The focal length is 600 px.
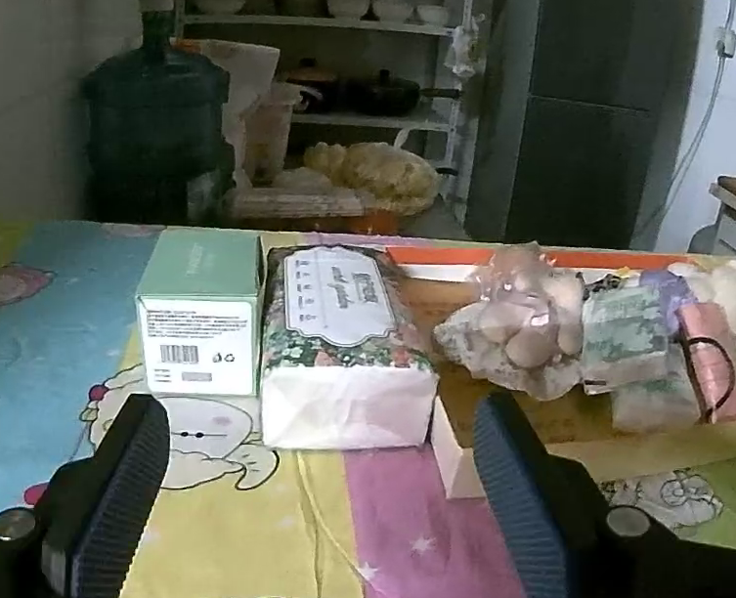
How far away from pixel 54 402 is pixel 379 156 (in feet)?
3.801

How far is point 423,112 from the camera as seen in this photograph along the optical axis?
2131mm

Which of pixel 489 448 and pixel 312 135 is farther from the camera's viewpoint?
pixel 312 135

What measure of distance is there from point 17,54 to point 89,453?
2.063 ft

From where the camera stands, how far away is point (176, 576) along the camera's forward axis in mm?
225

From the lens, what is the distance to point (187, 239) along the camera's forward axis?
1.167ft

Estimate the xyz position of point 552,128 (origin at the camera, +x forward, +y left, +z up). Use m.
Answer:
(1.948, -0.647, 0.577)

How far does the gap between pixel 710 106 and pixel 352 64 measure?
1380 millimetres

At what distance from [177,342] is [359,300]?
3.98 inches

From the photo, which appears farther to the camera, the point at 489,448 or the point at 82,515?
the point at 489,448

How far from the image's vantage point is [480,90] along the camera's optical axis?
2.214 m

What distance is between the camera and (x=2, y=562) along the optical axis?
0.216 ft

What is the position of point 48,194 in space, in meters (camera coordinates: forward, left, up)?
(0.814, 0.488, 0.152)

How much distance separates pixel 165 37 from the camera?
0.952m

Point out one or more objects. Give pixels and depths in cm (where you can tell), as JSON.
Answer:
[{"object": "floral tissue pack", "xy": [342, 337], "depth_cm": 29.4}, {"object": "mint green box", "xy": [202, 313], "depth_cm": 30.4}, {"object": "tray", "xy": [454, 459], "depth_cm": 26.9}, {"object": "dark fridge", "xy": [586, 73], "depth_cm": 186.3}, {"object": "water jug", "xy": [156, 132]}]

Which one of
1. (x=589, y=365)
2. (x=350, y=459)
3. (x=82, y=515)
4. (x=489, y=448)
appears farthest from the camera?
(x=589, y=365)

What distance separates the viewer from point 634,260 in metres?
0.493

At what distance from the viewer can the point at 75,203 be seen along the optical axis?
95.7 centimetres
